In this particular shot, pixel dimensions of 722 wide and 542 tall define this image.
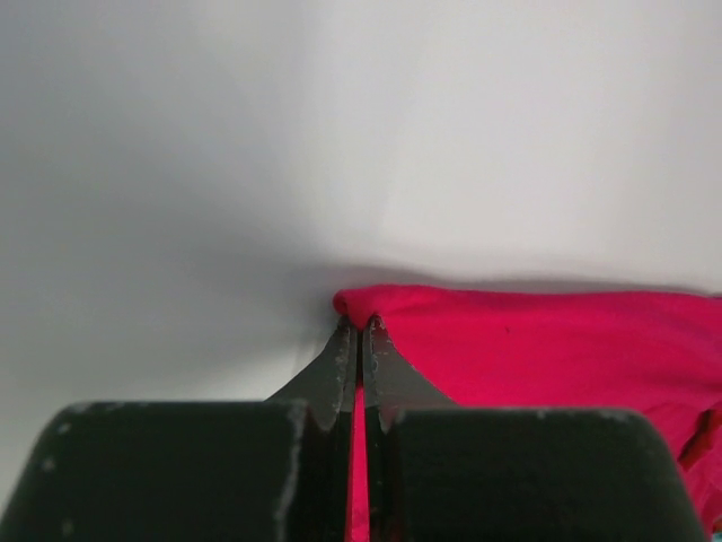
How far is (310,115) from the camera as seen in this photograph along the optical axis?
11.9 cm

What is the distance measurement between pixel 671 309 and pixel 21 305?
0.863ft

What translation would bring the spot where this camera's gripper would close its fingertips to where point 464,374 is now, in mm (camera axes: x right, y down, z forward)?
(42, 25, 33)

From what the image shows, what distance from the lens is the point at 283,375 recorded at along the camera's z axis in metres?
0.147

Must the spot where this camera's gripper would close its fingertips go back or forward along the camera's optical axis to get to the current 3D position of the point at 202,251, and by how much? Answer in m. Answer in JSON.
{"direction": "back", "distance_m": 0.029}

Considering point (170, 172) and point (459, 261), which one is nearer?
point (170, 172)

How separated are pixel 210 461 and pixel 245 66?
0.102 m

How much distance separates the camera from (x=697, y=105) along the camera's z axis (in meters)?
0.195

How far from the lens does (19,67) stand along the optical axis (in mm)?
89

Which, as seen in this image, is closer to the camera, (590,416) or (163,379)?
(590,416)

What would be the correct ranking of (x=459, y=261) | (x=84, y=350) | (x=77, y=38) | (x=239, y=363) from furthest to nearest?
(x=459, y=261), (x=239, y=363), (x=84, y=350), (x=77, y=38)

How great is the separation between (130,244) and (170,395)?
0.048 m

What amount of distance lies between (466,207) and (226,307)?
87 mm

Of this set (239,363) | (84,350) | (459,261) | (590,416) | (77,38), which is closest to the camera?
(590,416)

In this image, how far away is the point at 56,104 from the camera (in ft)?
0.310

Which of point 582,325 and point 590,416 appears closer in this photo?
point 590,416

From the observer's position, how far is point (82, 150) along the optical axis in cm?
10.0

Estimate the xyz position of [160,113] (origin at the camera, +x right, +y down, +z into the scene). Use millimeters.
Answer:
(-49, -38, 105)

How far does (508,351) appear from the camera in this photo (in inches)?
7.23

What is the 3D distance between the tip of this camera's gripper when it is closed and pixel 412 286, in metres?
0.023

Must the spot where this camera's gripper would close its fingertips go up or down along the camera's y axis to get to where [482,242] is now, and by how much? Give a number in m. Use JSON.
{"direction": "up", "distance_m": 0.029}

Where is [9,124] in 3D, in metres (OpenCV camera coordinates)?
(-0.075, -0.031, 0.092)

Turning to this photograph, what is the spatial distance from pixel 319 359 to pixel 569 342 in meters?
0.134

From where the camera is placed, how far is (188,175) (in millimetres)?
113

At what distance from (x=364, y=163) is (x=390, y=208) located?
18 millimetres

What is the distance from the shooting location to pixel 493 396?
0.195m

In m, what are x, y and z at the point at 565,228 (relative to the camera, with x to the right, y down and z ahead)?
(0.082, -0.018, 0.182)
